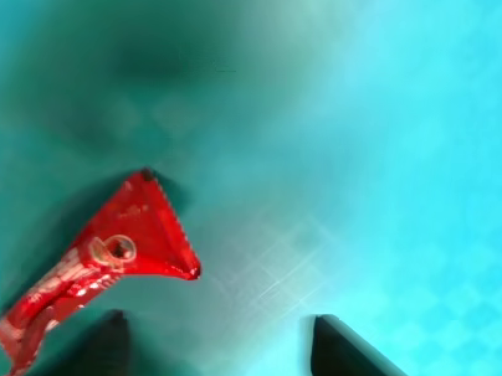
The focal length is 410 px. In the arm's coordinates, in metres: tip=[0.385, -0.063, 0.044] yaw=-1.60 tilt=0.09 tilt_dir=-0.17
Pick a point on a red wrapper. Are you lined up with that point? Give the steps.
Red wrapper: at (129, 242)
Where the gripper would land: (217, 235)
Error right in the image ≈ -0.026 m
Error up in the image ≈ 0.006 m
Image right, in the arm's axes = (cos(yaw), sin(yaw)) = (cos(-1.60), sin(-1.60)) = (-0.029, -1.000)
Image up, in the arm's axes = (-sin(yaw), cos(yaw)) = (1.000, -0.029)
Move = error right * image right + error up * image up = -0.026 * (-0.029, -1.000) + 0.006 * (1.000, -0.029) = (0.007, 0.026) m
Target = tip + move = (0.385, -0.063) + (0.007, 0.026) = (0.392, -0.037) m
Length of the move = sqrt(0.007^2 + 0.026^2) = 0.027 m
Lined up (within 0.02 m)? 0.027 >= 0.02, so no
